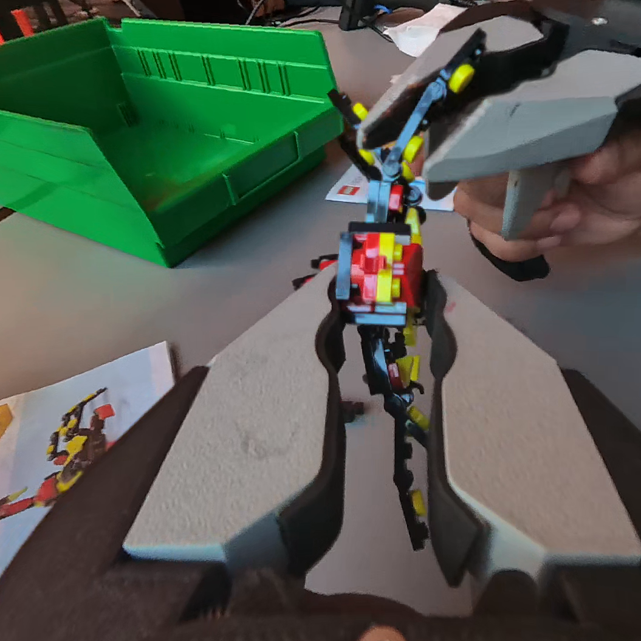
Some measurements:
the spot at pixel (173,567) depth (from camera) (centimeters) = 7
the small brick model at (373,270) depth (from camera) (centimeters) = 11
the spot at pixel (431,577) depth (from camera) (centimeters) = 18
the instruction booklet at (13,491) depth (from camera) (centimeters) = 24
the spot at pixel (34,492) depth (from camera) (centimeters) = 23
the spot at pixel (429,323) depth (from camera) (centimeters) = 13
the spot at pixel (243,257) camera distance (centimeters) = 35
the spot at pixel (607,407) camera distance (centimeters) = 8
